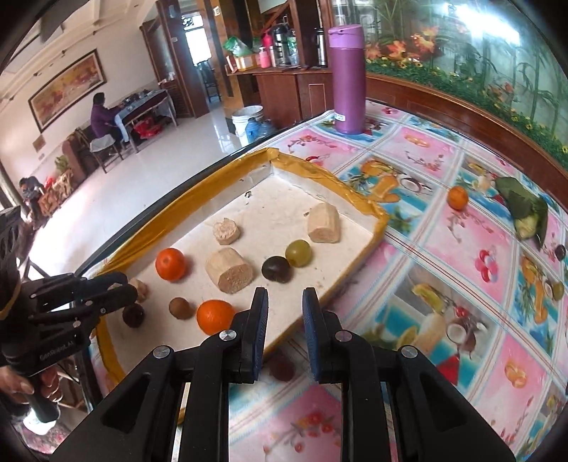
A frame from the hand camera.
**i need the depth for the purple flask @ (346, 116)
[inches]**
That's 13.8 inches.

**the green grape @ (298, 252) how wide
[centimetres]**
That'd be about 2.4 centimetres.

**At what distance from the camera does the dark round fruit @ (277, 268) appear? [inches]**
Depth: 7.6 inches.

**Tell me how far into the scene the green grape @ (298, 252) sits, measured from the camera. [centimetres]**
Depth: 19.9 centimetres.

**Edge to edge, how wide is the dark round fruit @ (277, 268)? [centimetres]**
My estimate is 2.8 centimetres.

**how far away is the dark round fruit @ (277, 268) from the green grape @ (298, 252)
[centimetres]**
Just about 2.5 centimetres.

